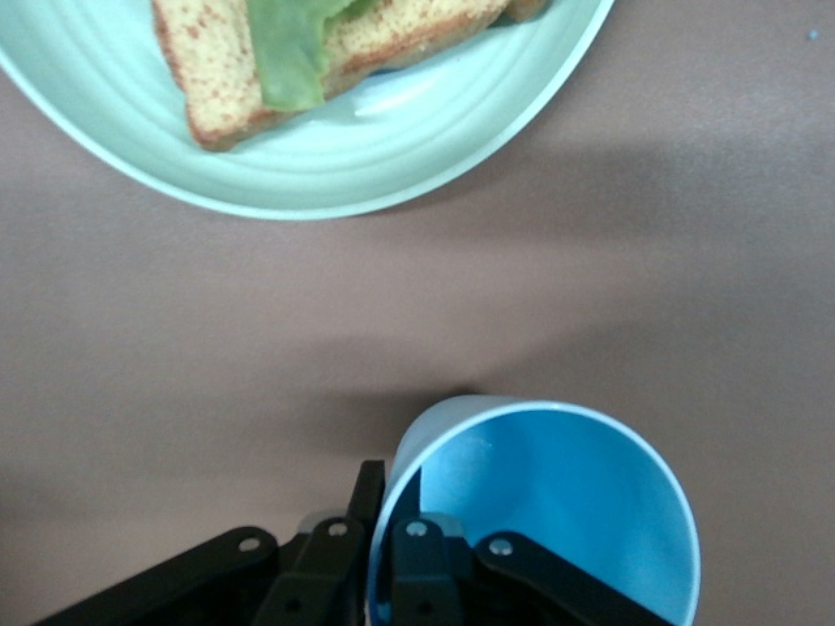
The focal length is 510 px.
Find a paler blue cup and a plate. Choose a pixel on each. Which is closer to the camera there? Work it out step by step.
Paler blue cup: pixel (555, 472), depth: about 18.8 cm
Plate: pixel (407, 131), depth: about 16.6 cm
Comparison: 16.6 < 18.8
Answer: plate
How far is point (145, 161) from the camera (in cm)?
15.6
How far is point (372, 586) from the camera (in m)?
0.12
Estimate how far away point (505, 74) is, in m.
0.16
